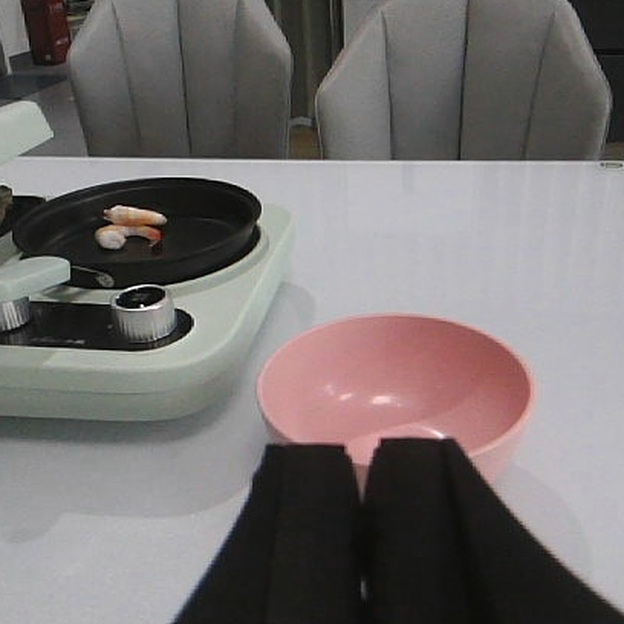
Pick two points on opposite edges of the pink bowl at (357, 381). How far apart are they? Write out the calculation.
Actual size: about 12.7 cm
Edges: (259, 399), (531, 396)
Size in pixels = sqrt((531 - 259)^2 + (399 - 396)^2) = 272 px
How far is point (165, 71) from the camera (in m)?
1.730
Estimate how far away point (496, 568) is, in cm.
7.9
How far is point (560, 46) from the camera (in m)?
1.201
